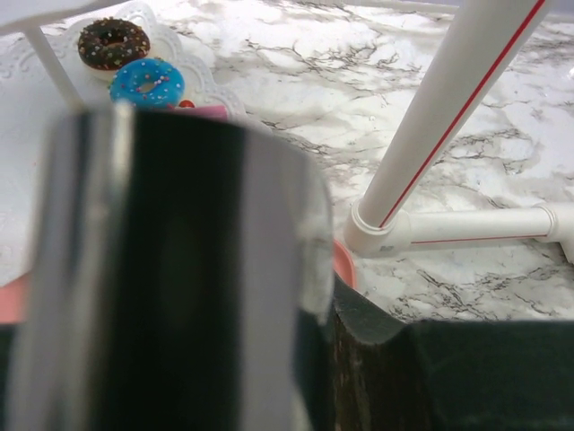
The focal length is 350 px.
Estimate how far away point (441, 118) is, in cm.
14.7
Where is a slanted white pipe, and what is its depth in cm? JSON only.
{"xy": [489, 30], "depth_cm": 11.3}
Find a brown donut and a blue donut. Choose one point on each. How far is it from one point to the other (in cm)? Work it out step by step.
Brown donut: pixel (112, 42), depth: about 30.7 cm
Blue donut: pixel (154, 74), depth: about 29.8 cm
Gap in the image plane: about 5.2 cm
Depth gap = 30.7 - 29.8 = 0.9 cm
Distance = sqrt(gap in the image plane^2 + depth gap^2) = sqrt(5.2^2 + 0.9^2) = 5.3 cm
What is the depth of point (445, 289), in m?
0.28
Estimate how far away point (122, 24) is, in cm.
31.3
